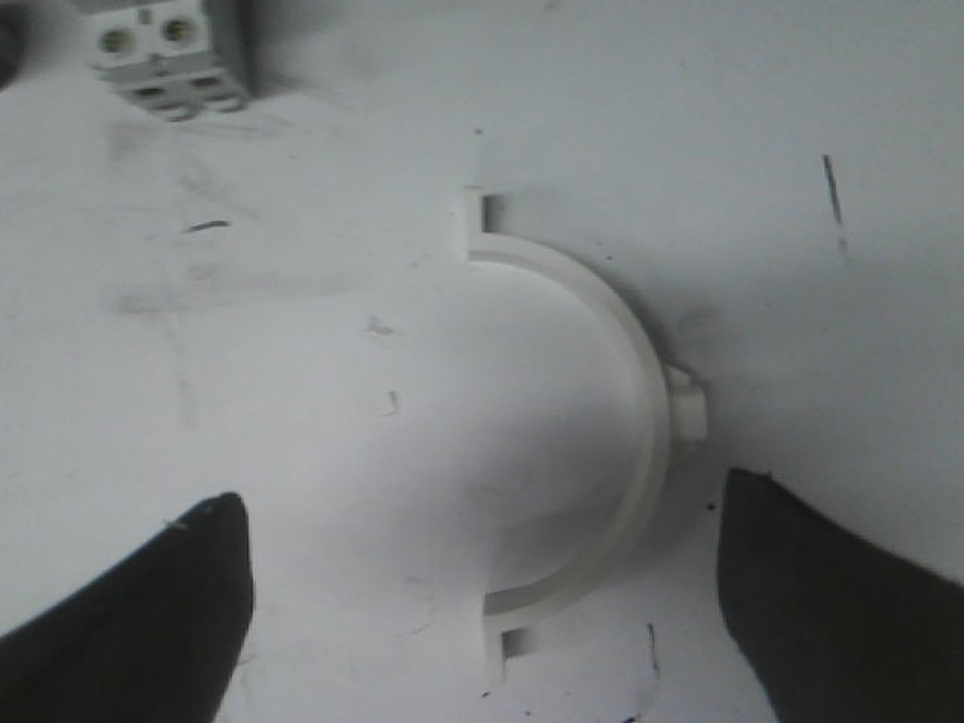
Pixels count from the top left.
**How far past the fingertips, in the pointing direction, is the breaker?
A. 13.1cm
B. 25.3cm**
A.

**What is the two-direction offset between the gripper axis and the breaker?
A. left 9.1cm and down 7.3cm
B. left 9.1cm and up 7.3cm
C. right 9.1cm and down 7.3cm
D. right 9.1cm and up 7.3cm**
B.

